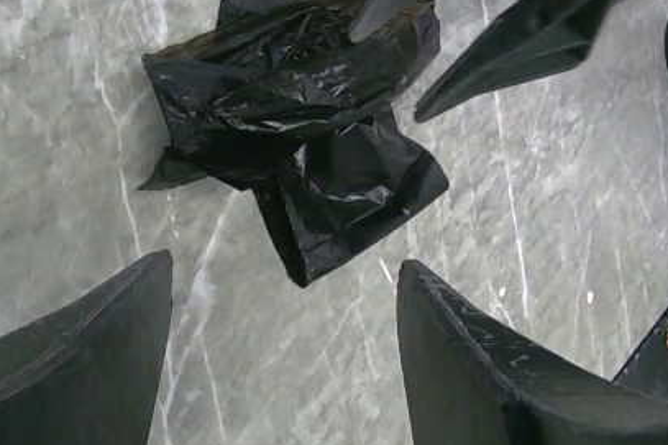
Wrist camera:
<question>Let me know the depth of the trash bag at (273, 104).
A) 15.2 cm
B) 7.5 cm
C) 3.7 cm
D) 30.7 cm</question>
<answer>D)</answer>
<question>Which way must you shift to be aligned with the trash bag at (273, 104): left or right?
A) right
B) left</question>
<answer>B)</answer>
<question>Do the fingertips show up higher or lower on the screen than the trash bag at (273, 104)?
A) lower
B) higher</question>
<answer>A)</answer>
